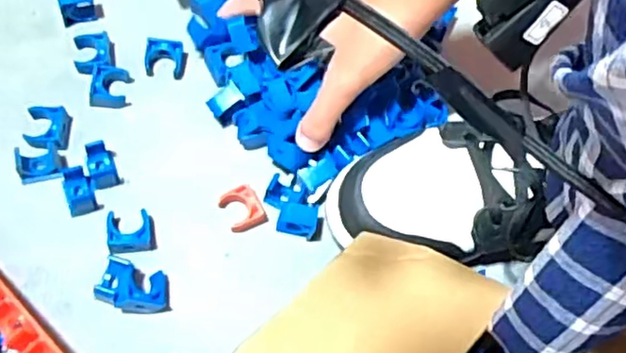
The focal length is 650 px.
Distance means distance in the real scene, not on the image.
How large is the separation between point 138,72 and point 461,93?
1.037ft

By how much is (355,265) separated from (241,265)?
81mm

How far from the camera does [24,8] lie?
46.3cm

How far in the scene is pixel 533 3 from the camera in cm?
33.9

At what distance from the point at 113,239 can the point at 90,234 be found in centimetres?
2.0

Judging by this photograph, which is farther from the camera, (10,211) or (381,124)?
(381,124)

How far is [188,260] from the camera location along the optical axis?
0.41 m

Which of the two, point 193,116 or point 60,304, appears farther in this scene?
point 193,116

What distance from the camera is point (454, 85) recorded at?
190 millimetres

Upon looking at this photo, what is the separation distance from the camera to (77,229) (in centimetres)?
40.5

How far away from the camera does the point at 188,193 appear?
16.95 inches

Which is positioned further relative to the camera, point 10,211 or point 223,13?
point 223,13

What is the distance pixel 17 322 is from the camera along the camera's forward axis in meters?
0.35

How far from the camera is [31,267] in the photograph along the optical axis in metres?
0.39

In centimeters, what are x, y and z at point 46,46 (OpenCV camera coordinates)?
(-18.5, -9.0, 45.2)

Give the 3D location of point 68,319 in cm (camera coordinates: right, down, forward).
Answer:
(-14.6, 8.5, 38.9)

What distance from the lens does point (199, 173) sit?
0.44m

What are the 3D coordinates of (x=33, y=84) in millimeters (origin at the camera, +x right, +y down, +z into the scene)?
(-189, -62, 439)

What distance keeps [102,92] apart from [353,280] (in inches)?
8.32

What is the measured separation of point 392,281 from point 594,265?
0.14 m

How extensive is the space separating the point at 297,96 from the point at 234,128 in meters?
0.05
